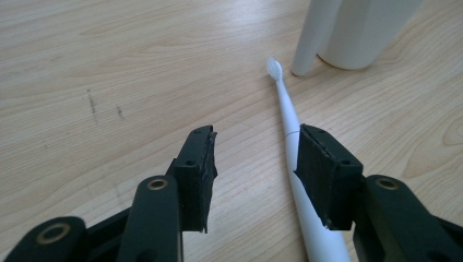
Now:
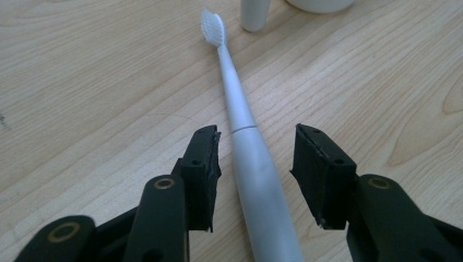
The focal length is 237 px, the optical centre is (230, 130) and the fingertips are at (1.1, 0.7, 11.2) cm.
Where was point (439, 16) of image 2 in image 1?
[433, 80]
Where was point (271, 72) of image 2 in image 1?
[311, 103]
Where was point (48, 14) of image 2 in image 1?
[159, 52]
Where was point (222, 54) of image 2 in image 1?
[279, 85]
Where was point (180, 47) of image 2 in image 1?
[247, 80]
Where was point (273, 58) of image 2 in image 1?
[313, 94]
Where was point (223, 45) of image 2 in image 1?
[280, 80]
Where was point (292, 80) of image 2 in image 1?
[326, 110]
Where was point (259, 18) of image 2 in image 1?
[304, 67]
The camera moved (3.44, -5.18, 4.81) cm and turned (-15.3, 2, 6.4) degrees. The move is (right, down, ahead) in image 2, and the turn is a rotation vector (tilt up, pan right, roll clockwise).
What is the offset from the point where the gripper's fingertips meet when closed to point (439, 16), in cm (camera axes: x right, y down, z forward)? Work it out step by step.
Match in image 1: (433, 80)
Lens distortion: small
Without the rotation = (433, 80) rotated by (15.3, -2, -6.4) degrees = (430, -14)
Shift in y = -14 - 16 = -30 px
Pixels from centre = -14 - 130 = -144 px
Depth = (focal length · move down - pixels from centre · move ahead) / shift = (237 · (-5.18) - (-144) · 4.81) / (-30) = (-1227.66 - (-692.64)) / (-30) = -535.02 / (-30) = 17.8 cm
Right of the camera = (x - centre x) · depth / focal length = (439 - 230) · 17.8 / 237 = 15.7 cm
Down from the camera = (y - centre y) · depth / focal length = (16 - 130) · 17.8 / 237 = -8.6 cm
From the fingertips = (right, down, depth) - fingertips = (15.7, -8.6, 17.8) - (1.1, 0.7, 11.2) = (14.6, -9.3, 6.6) cm
Between the fingers? no
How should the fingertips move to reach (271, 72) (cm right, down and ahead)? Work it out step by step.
Match in image 1: (311, 103)
Lens distortion: small
Without the rotation = (311, 103) rotated by (15.3, -2, -6.4) degrees = (300, 27)
Shift in y = 27 - 72 = -45 px
Pixels from centre = 27 - 130 = -103 px
Depth = (focal length · move down - pixels from centre · move ahead) / shift = (237 · (-5.18) - (-103) · 4.81) / (-45) = (-1227.66 - (-495.43)) / (-45) = -732.23 / (-45) = 16.3 cm
Right of the camera = (x - centre x) · depth / focal length = (271 - 230) · 16.3 / 237 = 2.8 cm
Down from the camera = (y - centre y) · depth / focal length = (72 - 130) · 16.3 / 237 = -4.0 cm
From the fingertips = (right, down, depth) - fingertips = (2.8, -4.0, 16.3) - (1.1, 0.7, 11.2) = (1.7, -4.7, 5.1) cm
Between the fingers? no
